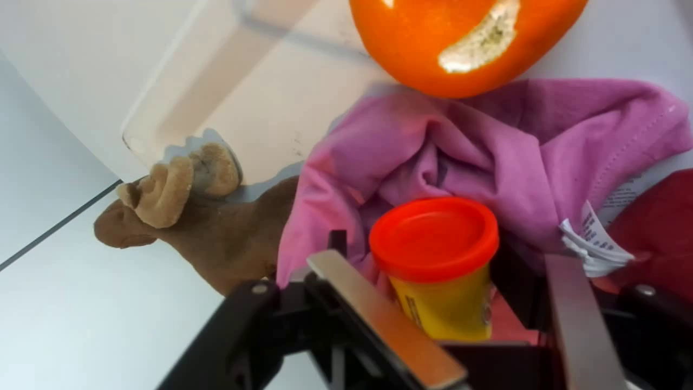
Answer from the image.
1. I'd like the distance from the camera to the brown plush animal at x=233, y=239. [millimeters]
Approximately 240 millimeters.
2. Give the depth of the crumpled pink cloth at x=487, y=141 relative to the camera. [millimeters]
Approximately 163 millimeters.
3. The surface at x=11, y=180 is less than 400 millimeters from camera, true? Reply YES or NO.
NO.
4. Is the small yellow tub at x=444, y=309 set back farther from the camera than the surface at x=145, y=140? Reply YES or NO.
NO.
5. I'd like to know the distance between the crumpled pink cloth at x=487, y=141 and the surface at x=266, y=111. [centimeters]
Approximately 13.3 centimeters.
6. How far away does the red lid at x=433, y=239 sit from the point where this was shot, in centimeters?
Approximately 14.4 centimeters.
